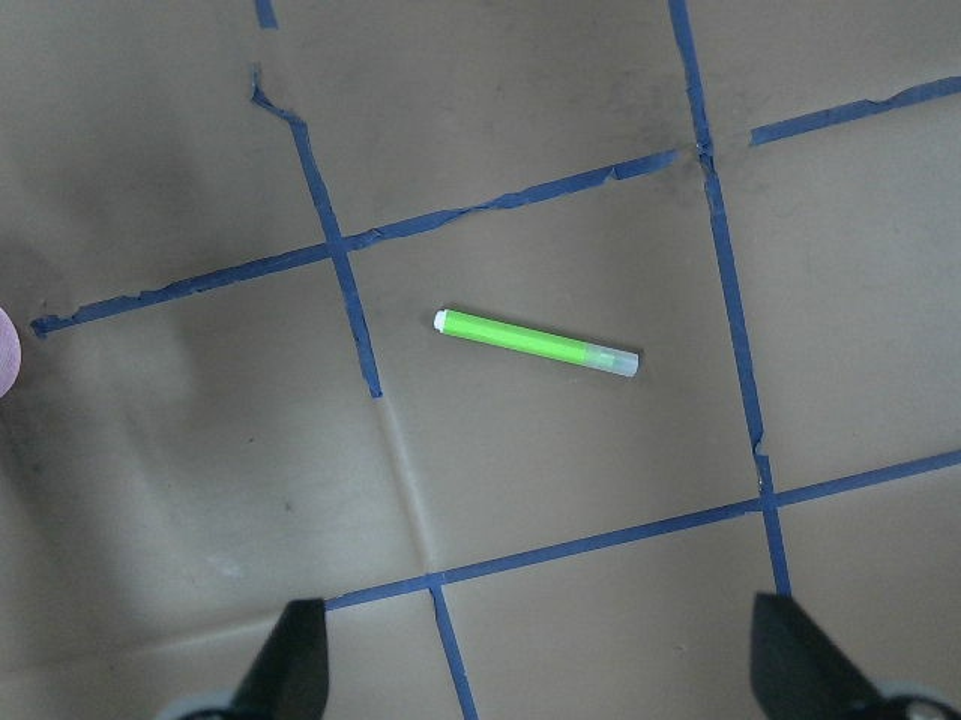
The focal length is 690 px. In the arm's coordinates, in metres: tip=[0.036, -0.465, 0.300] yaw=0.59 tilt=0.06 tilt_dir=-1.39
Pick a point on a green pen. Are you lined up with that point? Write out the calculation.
Green pen: pixel (455, 323)
Where the gripper would land: (513, 382)
Offset right in the image: about -0.036 m
Offset up in the image: about 0.041 m
Image right, in the arm's axes = (cos(yaw), sin(yaw)) = (cos(0.59), sin(0.59)) = (0.831, 0.556)
Image up, in the arm's axes = (-sin(yaw), cos(yaw)) = (-0.556, 0.831)
Move = offset right * image right + offset up * image up = -0.036 * (0.831, 0.556) + 0.041 * (-0.556, 0.831) = (-0.053, 0.014) m
Target = tip + move = (0.036, -0.465) + (-0.053, 0.014) = (-0.017, -0.451) m
Length of the move = sqrt((-0.053)^2 + 0.014^2) = 0.055 m
Lined up (within 0.02 m)? 0.055 >= 0.02, so no
